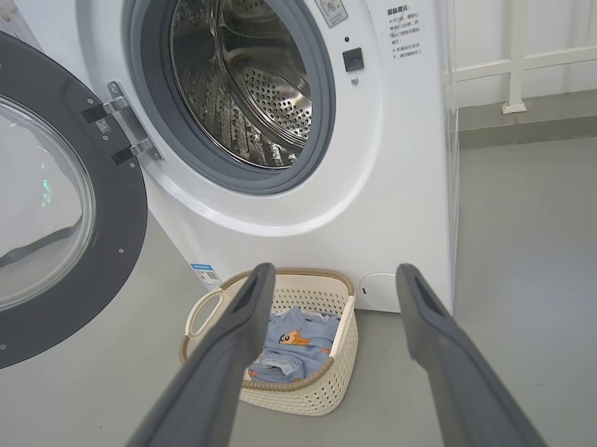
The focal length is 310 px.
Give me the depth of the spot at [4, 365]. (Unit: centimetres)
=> Looks like 43.6 centimetres.
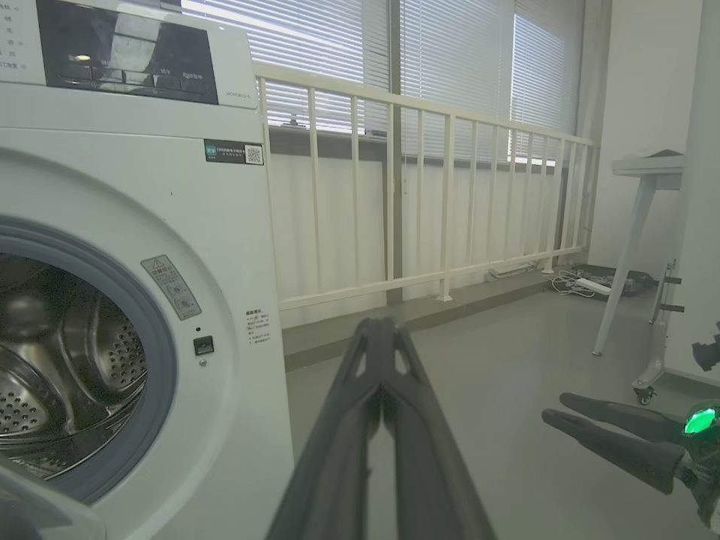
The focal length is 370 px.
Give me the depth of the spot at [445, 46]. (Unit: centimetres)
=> Looks like 146.0 centimetres.
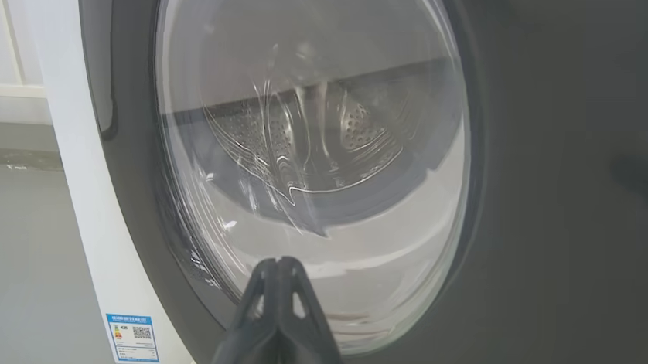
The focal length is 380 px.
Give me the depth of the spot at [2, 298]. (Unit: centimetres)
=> Looks like 65.7 centimetres.
